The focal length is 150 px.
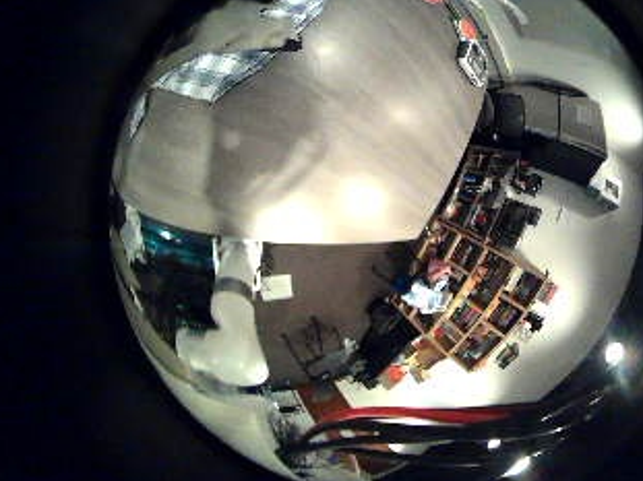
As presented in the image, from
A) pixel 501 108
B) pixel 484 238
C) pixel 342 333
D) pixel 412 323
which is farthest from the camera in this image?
pixel 342 333

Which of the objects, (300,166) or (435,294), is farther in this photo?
(435,294)

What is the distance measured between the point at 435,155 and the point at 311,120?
390 millimetres

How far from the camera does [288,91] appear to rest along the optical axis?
0.705 feet

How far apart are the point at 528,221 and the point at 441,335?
5.989ft

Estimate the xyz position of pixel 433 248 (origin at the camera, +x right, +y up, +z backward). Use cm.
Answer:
(142.6, -16.4, -168.7)

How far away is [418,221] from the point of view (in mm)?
472

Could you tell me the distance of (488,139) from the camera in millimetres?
839

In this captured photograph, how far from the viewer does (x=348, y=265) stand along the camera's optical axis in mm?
1597

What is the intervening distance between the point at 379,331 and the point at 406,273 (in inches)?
35.10

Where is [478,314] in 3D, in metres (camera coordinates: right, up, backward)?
(1.639, -1.002, -1.098)

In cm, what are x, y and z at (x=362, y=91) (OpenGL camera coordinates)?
(5.4, 30.7, -22.8)

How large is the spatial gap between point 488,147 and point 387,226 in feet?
6.808

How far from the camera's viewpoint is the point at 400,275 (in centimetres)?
200.1

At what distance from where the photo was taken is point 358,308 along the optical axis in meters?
2.062

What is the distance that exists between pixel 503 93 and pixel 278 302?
9.610 ft

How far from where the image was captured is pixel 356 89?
0.737 ft

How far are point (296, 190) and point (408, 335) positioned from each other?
8.417 ft

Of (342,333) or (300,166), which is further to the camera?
(342,333)

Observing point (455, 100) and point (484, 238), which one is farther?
point (484, 238)

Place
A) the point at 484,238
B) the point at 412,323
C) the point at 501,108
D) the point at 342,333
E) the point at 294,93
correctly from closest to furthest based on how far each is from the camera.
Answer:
1. the point at 294,93
2. the point at 501,108
3. the point at 484,238
4. the point at 412,323
5. the point at 342,333

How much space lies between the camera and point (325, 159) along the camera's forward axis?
0.300m

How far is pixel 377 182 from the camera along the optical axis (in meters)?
0.354
